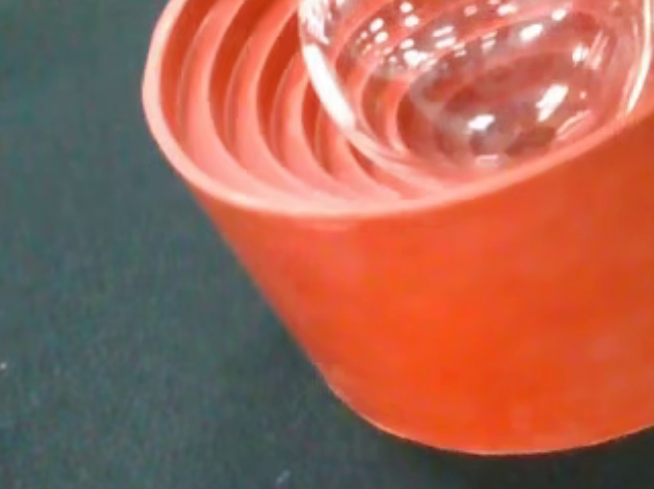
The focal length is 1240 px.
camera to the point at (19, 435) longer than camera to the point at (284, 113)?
Yes.
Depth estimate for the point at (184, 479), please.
194 mm.
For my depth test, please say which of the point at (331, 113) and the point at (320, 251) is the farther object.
The point at (331, 113).
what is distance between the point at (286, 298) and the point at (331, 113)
28 mm.
